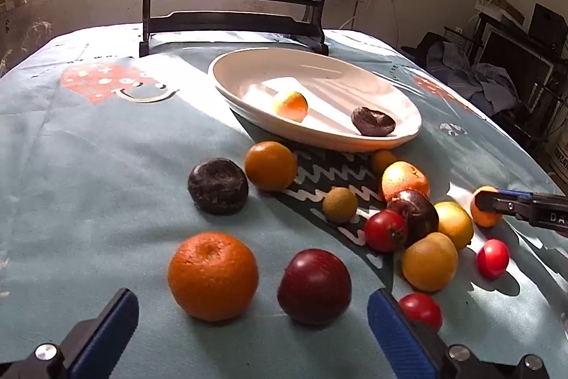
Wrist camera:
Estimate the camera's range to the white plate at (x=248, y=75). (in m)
0.369m
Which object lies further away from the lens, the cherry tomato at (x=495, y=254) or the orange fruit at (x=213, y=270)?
The cherry tomato
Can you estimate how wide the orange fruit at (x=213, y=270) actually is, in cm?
4.3cm
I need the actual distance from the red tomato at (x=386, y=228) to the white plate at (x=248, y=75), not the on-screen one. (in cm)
27.8cm
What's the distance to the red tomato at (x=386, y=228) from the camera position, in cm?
18.4cm
